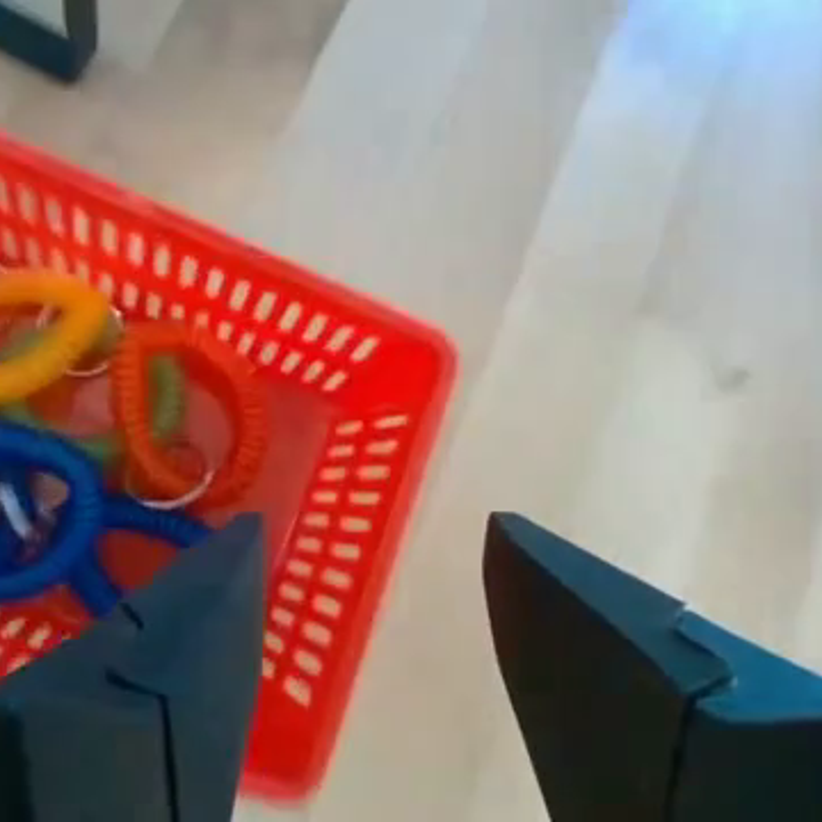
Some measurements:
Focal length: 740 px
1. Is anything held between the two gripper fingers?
No, the gripper fingers are open with nothing held between them.
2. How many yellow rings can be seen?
There is one yellow ring.
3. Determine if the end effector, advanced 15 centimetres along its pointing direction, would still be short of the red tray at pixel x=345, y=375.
No.
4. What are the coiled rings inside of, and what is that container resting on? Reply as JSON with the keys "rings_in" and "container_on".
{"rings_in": "red basket", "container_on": "light wood-look surface"}
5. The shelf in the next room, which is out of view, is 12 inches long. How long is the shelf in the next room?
The shelf in the next room is 12 inches long.
